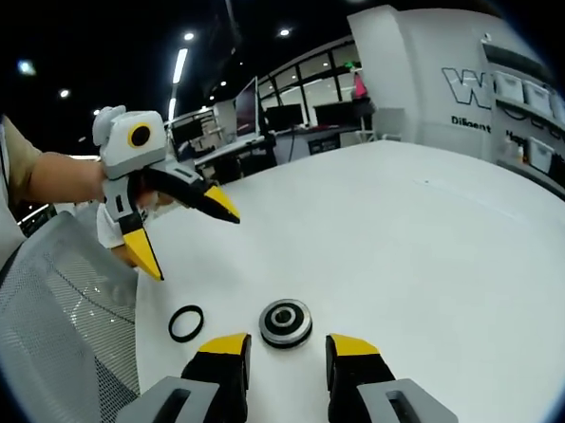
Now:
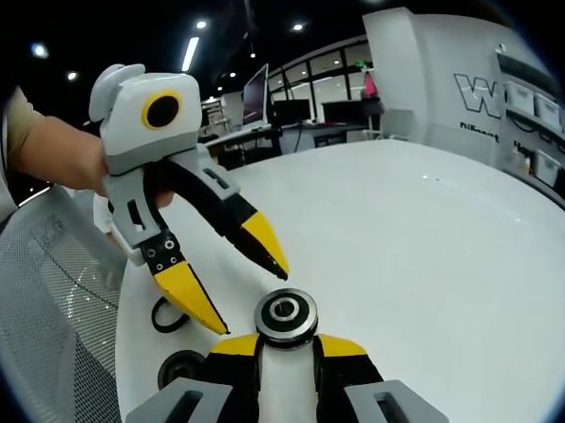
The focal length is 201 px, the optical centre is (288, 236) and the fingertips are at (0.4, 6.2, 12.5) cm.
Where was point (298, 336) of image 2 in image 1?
[296, 338]
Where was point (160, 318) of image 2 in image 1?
[176, 329]
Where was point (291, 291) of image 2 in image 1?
[289, 301]
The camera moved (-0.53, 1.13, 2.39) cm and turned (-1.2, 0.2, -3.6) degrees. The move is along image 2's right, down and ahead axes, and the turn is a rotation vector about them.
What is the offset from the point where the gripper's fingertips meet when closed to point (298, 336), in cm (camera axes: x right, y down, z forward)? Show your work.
Same point in image 1: (296, 338)
Lens distortion: small
Without the rotation = (296, 338) rotated by (1.2, -0.2, 3.6) degrees = (289, 333)
Disparity in x = 289 − 298 = -9 px, too small to triangulate
Depth by eye ≈ 11.1 cm
Right of the camera ≈ 0.6 cm
Down from the camera ≈ 6.1 cm
Offset = (right, down, depth) − fingertips = (0.6, 6.1, 11.1) − (0.4, 6.2, 12.5) = (0.2, -0.1, -1.4) cm
Would closing now pinch that exact spot? yes
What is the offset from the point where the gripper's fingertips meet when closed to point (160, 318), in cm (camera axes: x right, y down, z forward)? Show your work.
Same point in image 1: (176, 329)
Lens distortion: too large to triangulate
Depth by eye ≈ 14.7 cm
Right of the camera ≈ -11.9 cm
Down from the camera ≈ 7.6 cm
Offset = (right, down, depth) − fingertips = (-11.9, 7.6, 14.7) − (0.4, 6.2, 12.5) = (-12.3, 1.4, 2.2) cm
Would closing now pinch that exact spot? no
